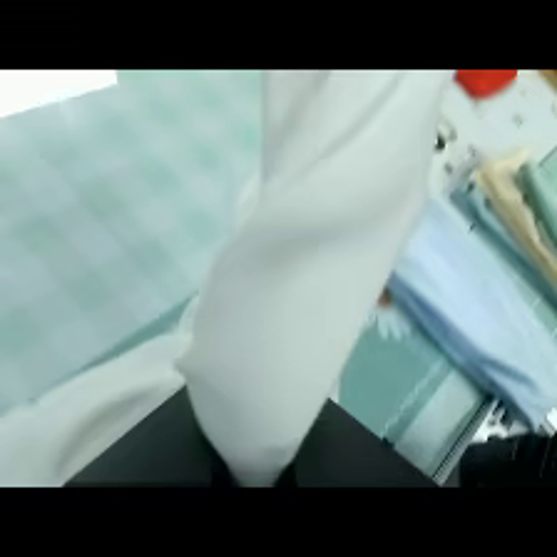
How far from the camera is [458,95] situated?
3.670 ft

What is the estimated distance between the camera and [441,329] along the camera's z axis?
2.378ft

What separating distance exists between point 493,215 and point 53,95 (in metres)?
0.639

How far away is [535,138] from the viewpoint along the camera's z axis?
3.884 feet

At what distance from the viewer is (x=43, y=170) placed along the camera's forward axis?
582mm

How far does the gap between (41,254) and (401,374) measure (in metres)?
0.404

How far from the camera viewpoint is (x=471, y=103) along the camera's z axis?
3.696 feet

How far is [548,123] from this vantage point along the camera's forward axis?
49.04 inches

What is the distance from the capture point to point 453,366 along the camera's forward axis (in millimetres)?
722

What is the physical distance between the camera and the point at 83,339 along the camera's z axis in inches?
20.38

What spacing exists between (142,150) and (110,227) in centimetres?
11.5

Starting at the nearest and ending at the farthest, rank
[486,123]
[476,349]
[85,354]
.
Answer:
1. [85,354]
2. [476,349]
3. [486,123]

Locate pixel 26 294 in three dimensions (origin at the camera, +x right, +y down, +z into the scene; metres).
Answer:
(-0.201, 0.006, 0.513)

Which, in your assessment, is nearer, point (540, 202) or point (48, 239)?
point (48, 239)

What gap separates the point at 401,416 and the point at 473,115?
0.692 meters

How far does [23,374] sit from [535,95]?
122.4cm

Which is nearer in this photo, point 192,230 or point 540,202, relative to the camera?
point 192,230

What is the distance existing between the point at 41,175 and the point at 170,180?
136mm

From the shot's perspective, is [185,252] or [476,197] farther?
[476,197]

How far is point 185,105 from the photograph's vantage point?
71.3 centimetres

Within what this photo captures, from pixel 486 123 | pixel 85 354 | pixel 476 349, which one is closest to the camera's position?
pixel 85 354

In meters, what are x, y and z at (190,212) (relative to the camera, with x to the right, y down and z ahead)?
(-0.074, -0.081, 0.642)

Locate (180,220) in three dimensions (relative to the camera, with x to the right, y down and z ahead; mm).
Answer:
(-84, -72, 631)
